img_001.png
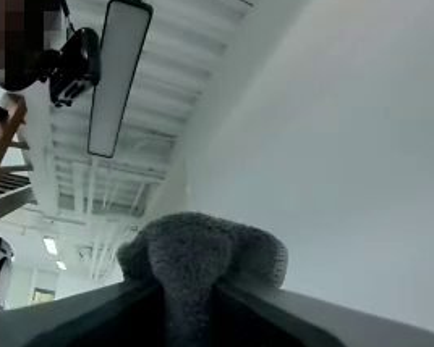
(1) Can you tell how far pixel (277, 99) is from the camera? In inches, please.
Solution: ~33.2 inches
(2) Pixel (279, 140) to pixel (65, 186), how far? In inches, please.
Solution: ~106.0 inches
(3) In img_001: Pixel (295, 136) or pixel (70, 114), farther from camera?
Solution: Pixel (70, 114)
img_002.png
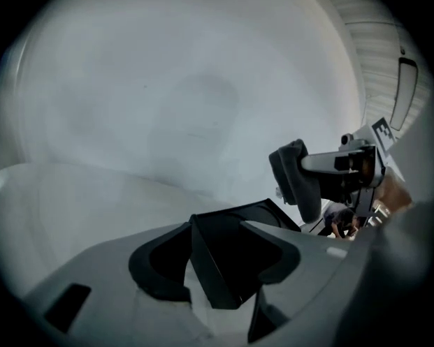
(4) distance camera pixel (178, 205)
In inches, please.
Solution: ~10.6 inches
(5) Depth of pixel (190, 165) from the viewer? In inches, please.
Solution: ~12.5 inches
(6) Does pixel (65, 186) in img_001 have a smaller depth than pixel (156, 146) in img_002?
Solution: No
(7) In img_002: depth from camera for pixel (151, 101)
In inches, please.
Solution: ~7.8 inches
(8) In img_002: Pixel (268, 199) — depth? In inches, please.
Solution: ~11.6 inches
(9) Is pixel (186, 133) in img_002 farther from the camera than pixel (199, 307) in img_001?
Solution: Yes
